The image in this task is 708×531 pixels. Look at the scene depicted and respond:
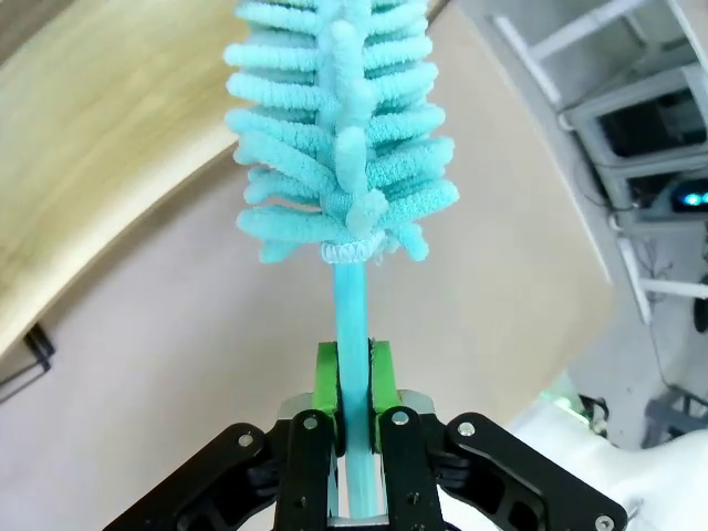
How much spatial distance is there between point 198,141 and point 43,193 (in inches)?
4.02

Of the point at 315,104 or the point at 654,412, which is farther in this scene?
the point at 654,412

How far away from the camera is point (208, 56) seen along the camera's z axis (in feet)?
0.65

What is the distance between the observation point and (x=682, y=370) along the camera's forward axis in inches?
69.88

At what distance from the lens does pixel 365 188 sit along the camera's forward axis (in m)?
0.10

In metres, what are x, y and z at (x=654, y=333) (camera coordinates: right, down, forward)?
(1.547, 0.319, 1.658)

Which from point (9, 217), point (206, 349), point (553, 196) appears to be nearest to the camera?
point (9, 217)

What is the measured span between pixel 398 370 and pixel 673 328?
2145 mm

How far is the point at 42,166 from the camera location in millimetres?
182

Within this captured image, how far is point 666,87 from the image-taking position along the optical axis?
2.884 feet

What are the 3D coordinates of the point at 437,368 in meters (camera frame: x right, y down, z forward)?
(0.089, 0.105, 0.419)

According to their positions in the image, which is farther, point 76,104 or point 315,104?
point 76,104

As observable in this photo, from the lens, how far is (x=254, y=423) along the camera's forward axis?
0.38 m

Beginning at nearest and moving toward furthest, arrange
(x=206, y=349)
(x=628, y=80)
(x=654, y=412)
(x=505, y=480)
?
(x=505, y=480) → (x=206, y=349) → (x=628, y=80) → (x=654, y=412)

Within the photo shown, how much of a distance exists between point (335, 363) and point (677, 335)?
2.44 m

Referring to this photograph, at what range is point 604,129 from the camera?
1.29m

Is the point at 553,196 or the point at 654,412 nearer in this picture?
the point at 553,196

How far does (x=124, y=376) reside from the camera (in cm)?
34.6

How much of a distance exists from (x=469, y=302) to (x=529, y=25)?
1.52 metres

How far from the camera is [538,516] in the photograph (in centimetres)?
7.5

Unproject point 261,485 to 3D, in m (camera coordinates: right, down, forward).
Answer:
(-0.025, 0.058, 0.097)

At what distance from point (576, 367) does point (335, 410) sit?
5.735 ft

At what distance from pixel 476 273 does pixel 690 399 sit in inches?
93.91
